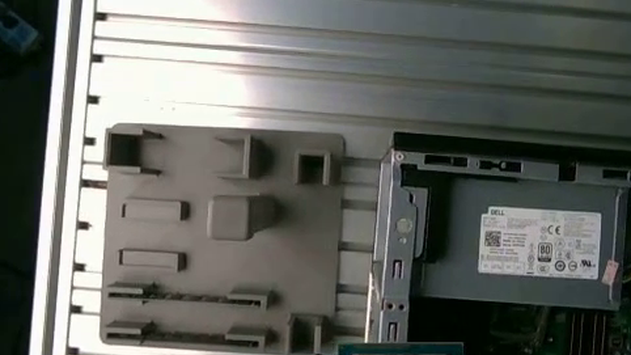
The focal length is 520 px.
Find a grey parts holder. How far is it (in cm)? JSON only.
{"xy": [223, 222], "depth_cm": 34.2}
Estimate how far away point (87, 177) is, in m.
0.489
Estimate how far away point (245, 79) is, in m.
0.491
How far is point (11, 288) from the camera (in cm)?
131.6
